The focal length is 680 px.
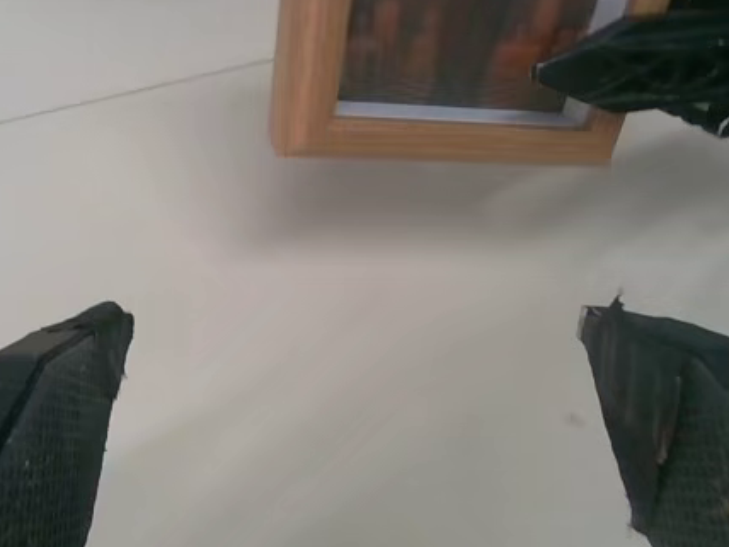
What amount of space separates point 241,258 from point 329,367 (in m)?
0.054

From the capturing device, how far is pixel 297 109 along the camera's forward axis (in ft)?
0.658

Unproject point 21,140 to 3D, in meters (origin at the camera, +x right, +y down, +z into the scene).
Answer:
(-0.137, -0.053, 0.255)

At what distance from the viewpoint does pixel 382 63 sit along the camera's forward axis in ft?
0.685

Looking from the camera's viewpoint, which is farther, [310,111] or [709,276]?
[709,276]

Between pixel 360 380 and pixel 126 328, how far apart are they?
0.122 m

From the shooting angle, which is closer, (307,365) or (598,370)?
(598,370)

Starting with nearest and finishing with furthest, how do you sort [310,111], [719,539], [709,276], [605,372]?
[719,539], [605,372], [310,111], [709,276]

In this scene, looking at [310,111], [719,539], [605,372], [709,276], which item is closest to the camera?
[719,539]

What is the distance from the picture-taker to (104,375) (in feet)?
0.297

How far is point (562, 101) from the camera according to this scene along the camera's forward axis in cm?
23.0

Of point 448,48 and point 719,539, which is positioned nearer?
point 719,539

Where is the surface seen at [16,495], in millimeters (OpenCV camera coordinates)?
(-34, 22, 63)

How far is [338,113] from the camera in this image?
0.207 metres

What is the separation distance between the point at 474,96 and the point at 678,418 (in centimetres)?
16.1

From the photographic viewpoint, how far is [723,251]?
1.061 ft

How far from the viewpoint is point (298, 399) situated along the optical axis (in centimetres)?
20.6

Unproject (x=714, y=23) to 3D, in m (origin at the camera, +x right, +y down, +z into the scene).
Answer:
(0.104, -0.075, 0.210)

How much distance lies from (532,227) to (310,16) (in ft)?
0.487

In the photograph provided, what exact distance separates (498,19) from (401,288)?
9.7cm

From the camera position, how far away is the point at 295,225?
0.844 feet

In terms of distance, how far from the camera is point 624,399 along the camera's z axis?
91 millimetres

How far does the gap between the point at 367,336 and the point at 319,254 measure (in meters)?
0.039
